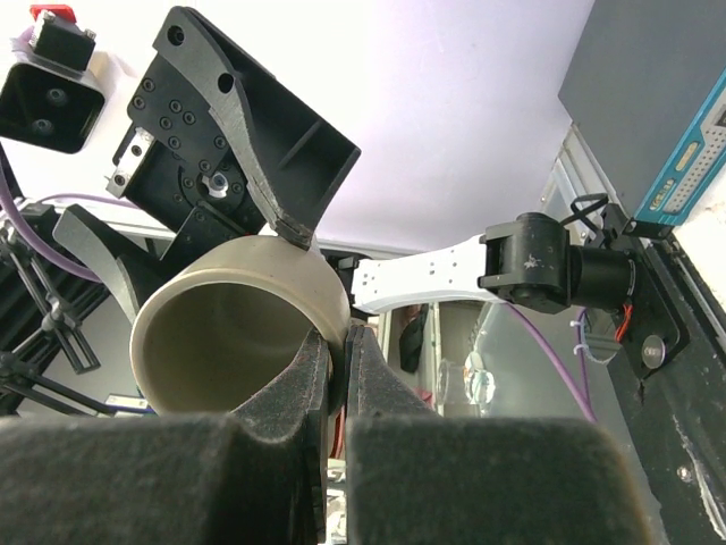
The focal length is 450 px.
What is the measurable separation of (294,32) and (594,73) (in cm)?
38.2

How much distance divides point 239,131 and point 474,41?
0.517 meters

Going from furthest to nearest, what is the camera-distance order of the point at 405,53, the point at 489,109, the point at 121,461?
the point at 489,109 → the point at 405,53 → the point at 121,461

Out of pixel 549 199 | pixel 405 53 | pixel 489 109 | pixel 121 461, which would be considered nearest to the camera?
pixel 121 461

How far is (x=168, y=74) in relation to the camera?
203 millimetres

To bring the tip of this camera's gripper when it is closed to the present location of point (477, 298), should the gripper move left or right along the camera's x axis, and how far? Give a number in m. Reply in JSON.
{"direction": "right", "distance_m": 0.120}

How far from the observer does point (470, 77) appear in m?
0.613

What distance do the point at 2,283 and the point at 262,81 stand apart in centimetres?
268.3

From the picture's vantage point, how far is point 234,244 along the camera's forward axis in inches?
5.57

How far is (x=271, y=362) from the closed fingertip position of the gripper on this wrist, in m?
0.038

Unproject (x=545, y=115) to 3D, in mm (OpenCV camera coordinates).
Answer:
(259, -233, 640)

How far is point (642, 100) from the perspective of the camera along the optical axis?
0.405 m

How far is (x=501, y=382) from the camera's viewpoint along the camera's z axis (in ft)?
2.628

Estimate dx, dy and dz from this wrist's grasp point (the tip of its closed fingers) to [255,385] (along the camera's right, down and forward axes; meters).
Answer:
(-0.035, 0.021, 0.013)

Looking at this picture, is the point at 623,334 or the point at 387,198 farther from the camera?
the point at 387,198

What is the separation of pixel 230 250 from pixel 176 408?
0.054m

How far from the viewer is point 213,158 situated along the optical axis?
21.9 cm

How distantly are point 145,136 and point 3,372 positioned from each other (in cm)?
59.3

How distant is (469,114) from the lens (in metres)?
0.649

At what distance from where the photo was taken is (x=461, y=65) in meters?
0.603

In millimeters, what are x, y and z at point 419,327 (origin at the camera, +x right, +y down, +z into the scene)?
(349, 343, 2956)

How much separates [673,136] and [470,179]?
380 mm

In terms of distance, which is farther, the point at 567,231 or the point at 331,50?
the point at 331,50

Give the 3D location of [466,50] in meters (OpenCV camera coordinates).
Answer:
(0.134, -0.300, 0.589)

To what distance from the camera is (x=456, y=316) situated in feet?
9.642

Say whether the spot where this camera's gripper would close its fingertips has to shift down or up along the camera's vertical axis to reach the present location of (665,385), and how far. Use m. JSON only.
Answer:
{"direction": "down", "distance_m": 0.076}

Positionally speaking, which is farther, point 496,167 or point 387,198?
point 387,198
